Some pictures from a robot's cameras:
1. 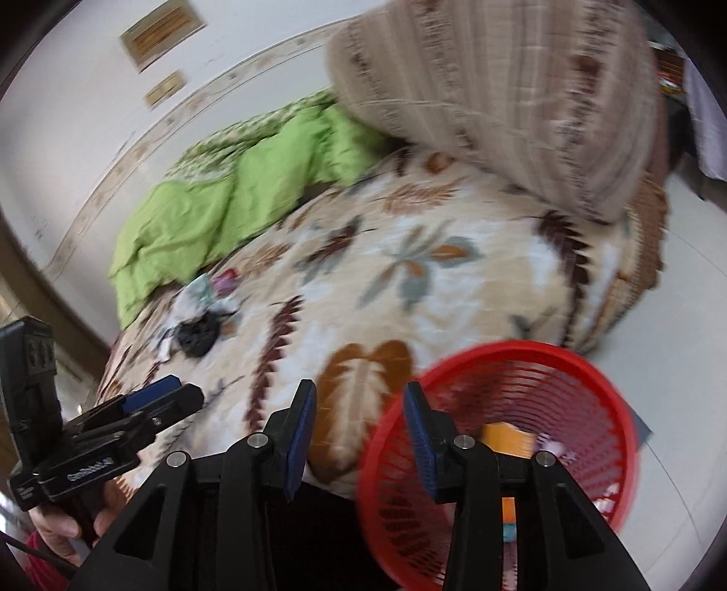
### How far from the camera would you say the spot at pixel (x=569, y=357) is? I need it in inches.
6.6

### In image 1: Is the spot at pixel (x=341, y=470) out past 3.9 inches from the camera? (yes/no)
yes

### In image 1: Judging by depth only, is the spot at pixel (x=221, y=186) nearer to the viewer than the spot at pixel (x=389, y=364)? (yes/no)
no

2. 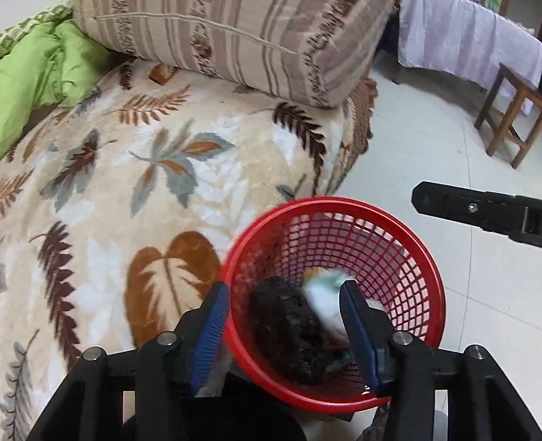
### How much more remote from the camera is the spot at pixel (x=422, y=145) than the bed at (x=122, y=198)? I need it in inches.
30.0

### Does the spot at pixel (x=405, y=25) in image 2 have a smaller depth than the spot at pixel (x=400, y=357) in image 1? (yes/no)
no

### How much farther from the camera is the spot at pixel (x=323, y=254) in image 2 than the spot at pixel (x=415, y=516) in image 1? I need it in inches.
5.2

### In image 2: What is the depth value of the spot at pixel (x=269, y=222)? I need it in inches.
10.1

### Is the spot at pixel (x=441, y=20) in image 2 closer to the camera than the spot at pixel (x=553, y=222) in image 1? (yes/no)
no

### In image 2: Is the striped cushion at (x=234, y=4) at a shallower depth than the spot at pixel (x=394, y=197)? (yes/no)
yes

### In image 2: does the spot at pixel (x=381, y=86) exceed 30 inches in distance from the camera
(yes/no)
yes

